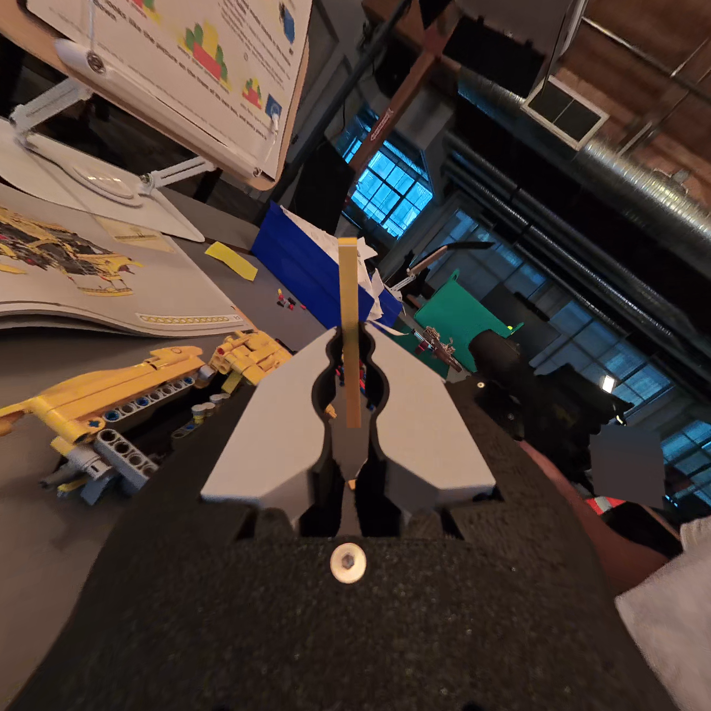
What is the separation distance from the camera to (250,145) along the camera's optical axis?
0.406m

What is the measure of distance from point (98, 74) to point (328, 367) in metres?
0.334

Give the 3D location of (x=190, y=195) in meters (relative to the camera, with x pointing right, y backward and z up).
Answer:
(-1.434, -2.587, 1.389)

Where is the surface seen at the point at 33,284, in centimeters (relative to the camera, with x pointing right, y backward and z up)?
(-19.0, -17.6, 4.2)

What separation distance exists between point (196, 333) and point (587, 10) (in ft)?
13.873

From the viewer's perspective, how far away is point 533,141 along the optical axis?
3.077 metres

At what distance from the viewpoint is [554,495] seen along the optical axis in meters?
0.064

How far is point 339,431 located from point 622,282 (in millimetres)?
5738

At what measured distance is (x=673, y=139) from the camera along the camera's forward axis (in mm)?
2956

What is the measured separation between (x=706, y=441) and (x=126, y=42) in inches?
295.78

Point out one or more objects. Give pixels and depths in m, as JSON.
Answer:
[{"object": "grey worktop", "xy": [269, 296], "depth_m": 0.487}, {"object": "blue bin", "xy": [304, 265], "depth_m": 0.545}, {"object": "long yellow strip", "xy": [348, 292], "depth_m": 0.134}, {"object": "green board", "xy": [457, 311], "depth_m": 1.397}]

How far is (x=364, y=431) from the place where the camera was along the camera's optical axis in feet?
1.206

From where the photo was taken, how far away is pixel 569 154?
2855 mm

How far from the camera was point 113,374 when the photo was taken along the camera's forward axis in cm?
15.2

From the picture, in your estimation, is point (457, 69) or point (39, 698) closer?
point (39, 698)

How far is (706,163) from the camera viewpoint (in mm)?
2929

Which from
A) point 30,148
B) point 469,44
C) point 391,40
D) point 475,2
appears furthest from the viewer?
point 391,40
